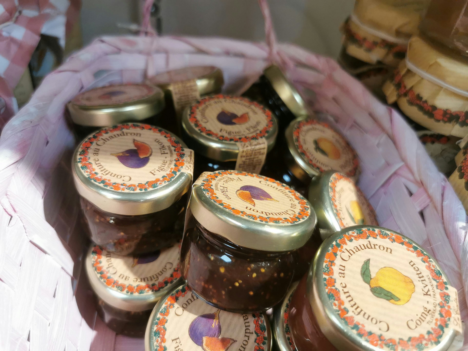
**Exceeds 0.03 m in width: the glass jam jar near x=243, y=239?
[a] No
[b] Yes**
b

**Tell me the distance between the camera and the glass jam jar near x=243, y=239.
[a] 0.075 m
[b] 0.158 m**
b

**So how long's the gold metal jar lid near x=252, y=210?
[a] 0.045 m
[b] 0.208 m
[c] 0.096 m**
a

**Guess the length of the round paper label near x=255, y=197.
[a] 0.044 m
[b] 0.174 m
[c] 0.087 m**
a

